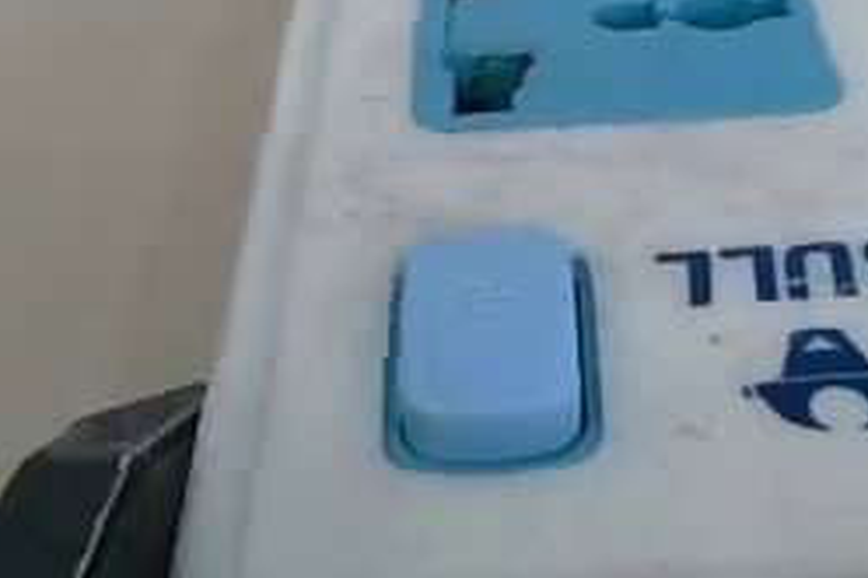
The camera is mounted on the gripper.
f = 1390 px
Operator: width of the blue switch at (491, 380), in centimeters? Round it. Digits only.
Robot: 1
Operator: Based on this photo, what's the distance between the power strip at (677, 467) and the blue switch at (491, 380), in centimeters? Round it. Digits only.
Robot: 1
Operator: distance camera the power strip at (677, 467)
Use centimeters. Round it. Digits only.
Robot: 8
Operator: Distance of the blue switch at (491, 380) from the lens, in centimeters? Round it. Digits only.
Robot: 8
